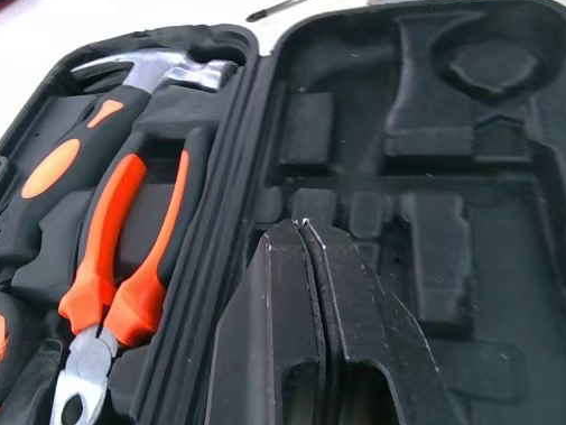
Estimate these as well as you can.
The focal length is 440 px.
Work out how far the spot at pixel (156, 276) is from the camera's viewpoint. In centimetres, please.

17.2 cm

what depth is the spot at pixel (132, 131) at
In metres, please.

0.233 m

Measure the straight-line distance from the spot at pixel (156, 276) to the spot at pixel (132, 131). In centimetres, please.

9.6 cm

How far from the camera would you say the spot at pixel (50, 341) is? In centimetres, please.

17.7 cm

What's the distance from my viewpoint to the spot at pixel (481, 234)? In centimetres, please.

17.1 cm

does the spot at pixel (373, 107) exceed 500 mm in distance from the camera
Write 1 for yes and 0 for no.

0

